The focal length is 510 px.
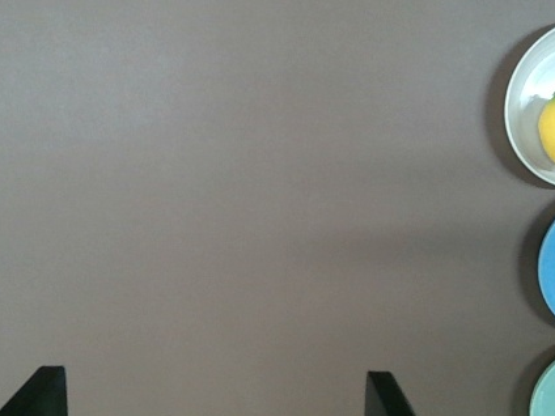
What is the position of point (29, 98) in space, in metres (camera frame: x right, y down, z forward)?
(-0.302, -0.133, 0.597)

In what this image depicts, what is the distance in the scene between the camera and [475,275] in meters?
0.66

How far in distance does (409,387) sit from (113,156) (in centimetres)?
48.7

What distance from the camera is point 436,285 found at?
65.9cm

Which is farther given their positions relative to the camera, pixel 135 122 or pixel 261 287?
pixel 261 287

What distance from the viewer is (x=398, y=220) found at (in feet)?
2.11

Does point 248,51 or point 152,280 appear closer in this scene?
point 248,51

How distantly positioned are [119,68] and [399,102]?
1.110ft

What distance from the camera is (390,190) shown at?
24.99 inches

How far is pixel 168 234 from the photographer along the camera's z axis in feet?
2.08

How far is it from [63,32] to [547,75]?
0.57m

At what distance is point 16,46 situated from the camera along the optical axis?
23.07 inches

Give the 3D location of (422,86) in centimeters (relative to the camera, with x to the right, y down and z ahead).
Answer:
(17.2, -14.5, 61.5)

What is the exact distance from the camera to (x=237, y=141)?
0.62 meters

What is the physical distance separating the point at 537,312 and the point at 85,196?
595 millimetres

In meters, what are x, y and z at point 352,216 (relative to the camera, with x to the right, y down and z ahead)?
(0.093, 0.010, 0.638)

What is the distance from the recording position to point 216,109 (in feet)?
2.00

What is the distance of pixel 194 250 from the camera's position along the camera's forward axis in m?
0.64

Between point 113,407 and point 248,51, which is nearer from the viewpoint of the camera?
point 248,51

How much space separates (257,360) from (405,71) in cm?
40.8

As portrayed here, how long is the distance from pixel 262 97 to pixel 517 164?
324 mm
